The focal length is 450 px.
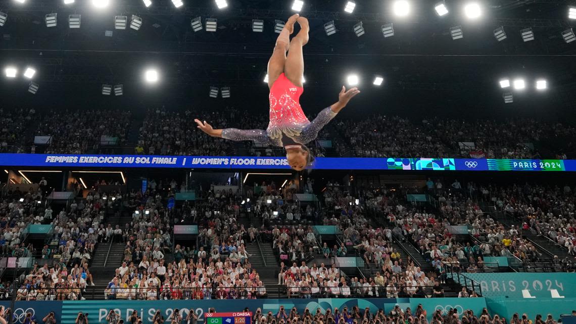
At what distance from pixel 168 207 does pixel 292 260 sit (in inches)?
283

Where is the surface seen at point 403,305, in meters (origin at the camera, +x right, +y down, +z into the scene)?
(3.71, 4.61, 14.53)

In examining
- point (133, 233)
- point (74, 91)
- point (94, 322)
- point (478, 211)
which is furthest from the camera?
point (74, 91)

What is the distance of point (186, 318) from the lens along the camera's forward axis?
13.3m

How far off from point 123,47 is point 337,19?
1133cm

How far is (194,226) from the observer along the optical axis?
768 inches

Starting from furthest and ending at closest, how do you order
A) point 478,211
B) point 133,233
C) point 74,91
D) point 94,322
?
point 74,91 > point 478,211 > point 133,233 > point 94,322

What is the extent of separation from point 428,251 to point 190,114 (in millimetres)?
17495

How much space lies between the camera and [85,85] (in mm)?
28656

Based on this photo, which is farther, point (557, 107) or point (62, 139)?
point (557, 107)

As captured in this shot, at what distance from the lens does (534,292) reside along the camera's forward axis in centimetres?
1655

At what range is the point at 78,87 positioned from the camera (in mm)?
28719

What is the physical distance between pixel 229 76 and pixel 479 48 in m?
14.3

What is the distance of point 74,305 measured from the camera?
13.5 m

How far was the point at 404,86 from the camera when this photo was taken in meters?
28.9

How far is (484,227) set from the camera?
2094cm

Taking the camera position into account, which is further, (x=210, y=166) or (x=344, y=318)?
(x=210, y=166)

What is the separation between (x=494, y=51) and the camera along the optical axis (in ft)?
82.2

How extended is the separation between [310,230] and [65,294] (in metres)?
9.64

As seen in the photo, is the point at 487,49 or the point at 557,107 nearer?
the point at 487,49

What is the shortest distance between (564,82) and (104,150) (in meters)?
27.9

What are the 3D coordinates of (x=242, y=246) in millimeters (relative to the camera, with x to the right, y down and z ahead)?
(-1745, 3275, 17469)

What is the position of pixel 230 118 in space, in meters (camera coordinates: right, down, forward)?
(-3.70, -2.80, 29.22)
